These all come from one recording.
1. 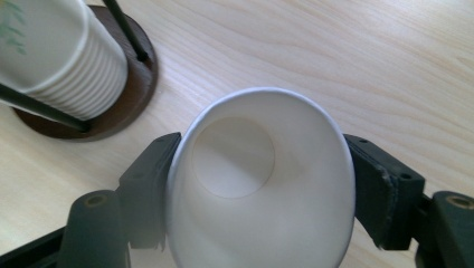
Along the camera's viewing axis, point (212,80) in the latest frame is 18.7 cm out.
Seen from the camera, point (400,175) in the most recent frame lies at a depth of 6.7 cm.
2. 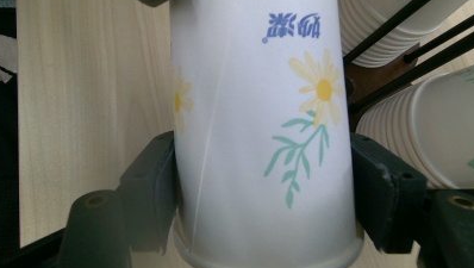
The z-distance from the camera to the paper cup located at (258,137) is 5.4 cm.
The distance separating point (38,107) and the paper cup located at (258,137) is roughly 17.7 cm.
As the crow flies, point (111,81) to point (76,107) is 2.8 cm.
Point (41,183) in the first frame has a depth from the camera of 17.0 cm.
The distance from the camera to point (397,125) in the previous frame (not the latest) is 18.3 cm.
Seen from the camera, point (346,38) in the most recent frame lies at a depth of 19.0 cm.
